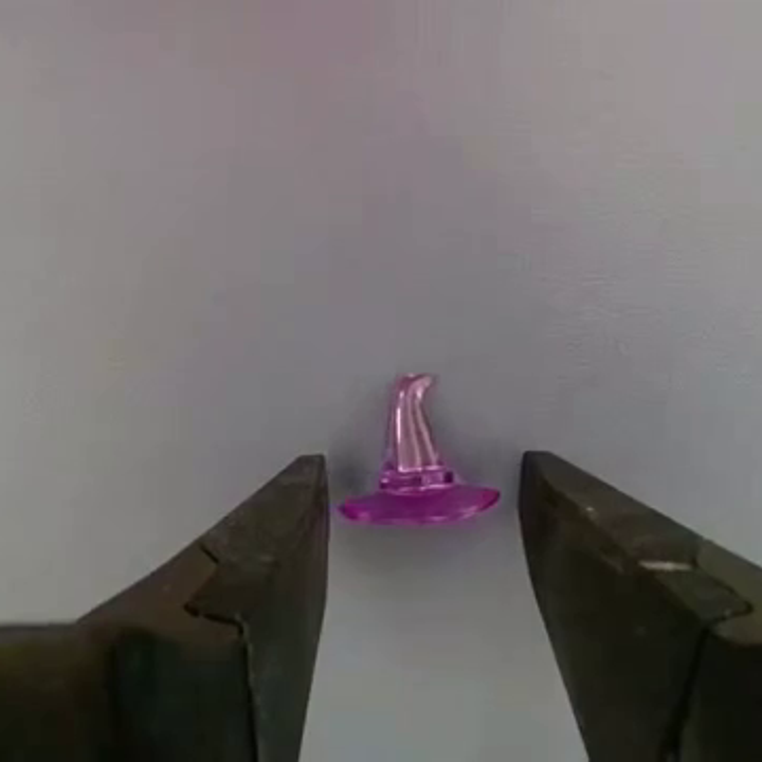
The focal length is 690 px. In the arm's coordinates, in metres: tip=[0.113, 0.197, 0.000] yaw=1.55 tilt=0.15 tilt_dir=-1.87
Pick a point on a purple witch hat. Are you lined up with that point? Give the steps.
Purple witch hat: pixel (420, 470)
Going straight down, the gripper lands at: (423, 494)
Gap right in the picture ≈ -0.001 m
Gap up in the picture ≈ 0.004 m
Picture right, in the arm's axes = (cos(yaw), sin(yaw)) = (cos(1.55), sin(1.55)) = (0.021, 1.000)
Picture up, in the arm's axes = (-sin(yaw), cos(yaw)) = (-1.000, 0.021)
Move = gap right × picture right + gap up × picture up = -0.001 × (0.021, 1.000) + 0.004 × (-1.000, 0.021) = (-0.004, -0.001) m
New position = tip + move = (0.113, 0.197) + (-0.004, -0.001) = (0.109, 0.196) m
Distance to move = √((-0.004)² + (-0.001)²) = 0.004 m
Lined up (within 0.02 m)? 0.004 < 0.02, so yes
